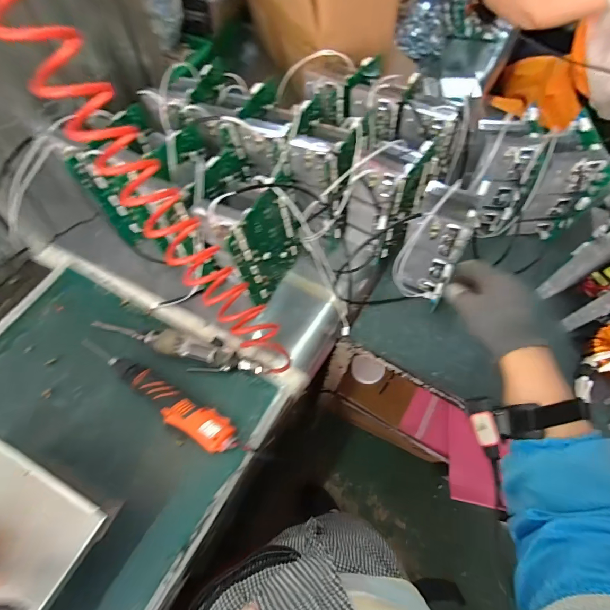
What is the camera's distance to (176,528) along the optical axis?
472 millimetres

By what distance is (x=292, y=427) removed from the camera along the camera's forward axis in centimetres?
115.0

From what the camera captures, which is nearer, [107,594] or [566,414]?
[566,414]

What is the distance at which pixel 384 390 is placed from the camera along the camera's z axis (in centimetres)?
97.8

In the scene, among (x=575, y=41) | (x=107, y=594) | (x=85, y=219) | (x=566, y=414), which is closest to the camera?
(x=566, y=414)

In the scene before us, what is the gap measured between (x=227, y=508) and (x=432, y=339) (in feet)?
1.454

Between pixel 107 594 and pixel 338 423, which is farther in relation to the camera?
pixel 338 423

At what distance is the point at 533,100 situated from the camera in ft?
3.509

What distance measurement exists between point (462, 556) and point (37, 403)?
123.8 centimetres

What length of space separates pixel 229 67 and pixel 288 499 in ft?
4.096

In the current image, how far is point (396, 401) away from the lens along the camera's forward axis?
3.194 feet

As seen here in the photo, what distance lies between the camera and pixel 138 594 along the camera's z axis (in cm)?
43.0

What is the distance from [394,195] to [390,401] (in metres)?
0.626

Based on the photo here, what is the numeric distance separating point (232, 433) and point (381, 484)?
907 mm

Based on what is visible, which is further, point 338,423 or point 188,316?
point 338,423

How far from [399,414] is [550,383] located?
666 mm

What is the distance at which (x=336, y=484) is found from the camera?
1138 mm

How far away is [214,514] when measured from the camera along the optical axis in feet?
1.582

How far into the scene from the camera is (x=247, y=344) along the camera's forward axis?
1.804ft

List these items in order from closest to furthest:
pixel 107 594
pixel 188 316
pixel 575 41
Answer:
pixel 107 594 → pixel 188 316 → pixel 575 41

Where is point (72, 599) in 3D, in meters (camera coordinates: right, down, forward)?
(-0.313, 0.399, 0.435)

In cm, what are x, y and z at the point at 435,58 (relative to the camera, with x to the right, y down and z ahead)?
(35.8, -65.9, 101.5)

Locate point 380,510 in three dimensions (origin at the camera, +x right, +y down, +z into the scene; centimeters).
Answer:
(26.1, 71.3, 111.9)
